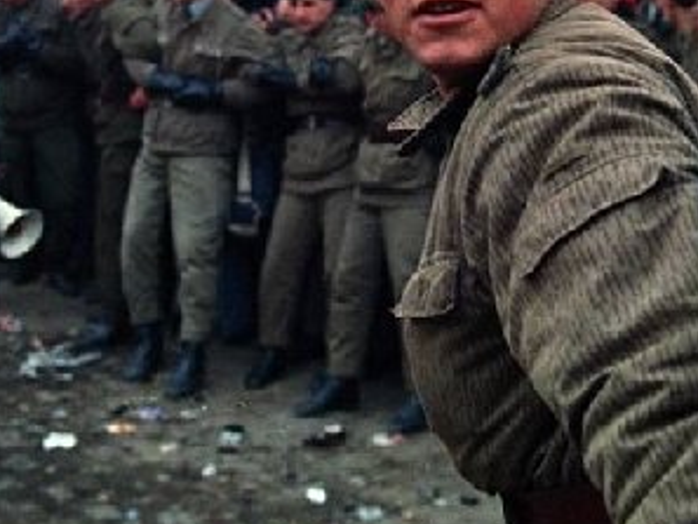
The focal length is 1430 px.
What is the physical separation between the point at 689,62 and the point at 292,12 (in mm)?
2021

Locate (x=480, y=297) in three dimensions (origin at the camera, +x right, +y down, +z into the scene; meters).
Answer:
(0.17, 0.04, 1.86)

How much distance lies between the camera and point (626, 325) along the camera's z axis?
4.83 ft

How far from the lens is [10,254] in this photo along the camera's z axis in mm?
7914

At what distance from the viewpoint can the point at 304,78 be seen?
7176 millimetres

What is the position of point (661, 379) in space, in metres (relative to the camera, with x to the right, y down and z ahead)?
(0.31, 0.12, 1.43)

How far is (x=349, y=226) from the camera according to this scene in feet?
23.5

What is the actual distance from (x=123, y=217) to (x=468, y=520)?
3.59 metres

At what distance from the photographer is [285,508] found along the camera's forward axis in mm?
5954

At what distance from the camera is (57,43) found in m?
8.98

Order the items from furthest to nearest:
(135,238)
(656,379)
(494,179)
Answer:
(135,238) > (494,179) > (656,379)

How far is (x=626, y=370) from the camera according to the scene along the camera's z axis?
1.45 m

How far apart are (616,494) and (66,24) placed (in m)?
8.00

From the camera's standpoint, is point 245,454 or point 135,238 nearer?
point 245,454

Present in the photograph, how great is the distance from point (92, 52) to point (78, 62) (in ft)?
0.70

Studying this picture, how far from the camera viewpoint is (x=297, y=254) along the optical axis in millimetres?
7581

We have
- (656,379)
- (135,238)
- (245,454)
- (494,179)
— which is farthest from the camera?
(135,238)

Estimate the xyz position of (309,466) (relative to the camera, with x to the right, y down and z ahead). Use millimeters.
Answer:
(-179, 912, 6484)

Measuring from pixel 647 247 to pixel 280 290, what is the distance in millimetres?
6139

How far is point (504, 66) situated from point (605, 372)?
585 mm

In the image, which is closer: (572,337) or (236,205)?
(572,337)

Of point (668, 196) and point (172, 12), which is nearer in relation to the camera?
point (668, 196)

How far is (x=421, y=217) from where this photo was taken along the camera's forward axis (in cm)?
686
